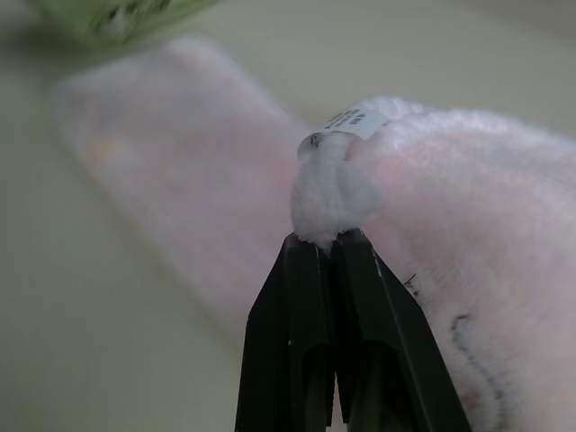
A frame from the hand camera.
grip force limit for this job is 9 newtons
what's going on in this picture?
a gripper is pinching a bit of soft, fluffy fabric that's lying on a pale surface.

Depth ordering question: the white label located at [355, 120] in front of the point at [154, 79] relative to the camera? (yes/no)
Yes

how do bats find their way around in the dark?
many bats use echolocation, making high-pitched calls and listening for the echoes.

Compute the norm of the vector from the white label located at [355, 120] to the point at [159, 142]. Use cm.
16.1 cm

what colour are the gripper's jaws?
black

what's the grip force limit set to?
the grip force limit is 9 newtons.

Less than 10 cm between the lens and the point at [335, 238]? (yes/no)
Yes

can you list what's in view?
a fuzzy pale pink cloth item with a small tag, a black gripper, and part of a green object, all over a pale surface.

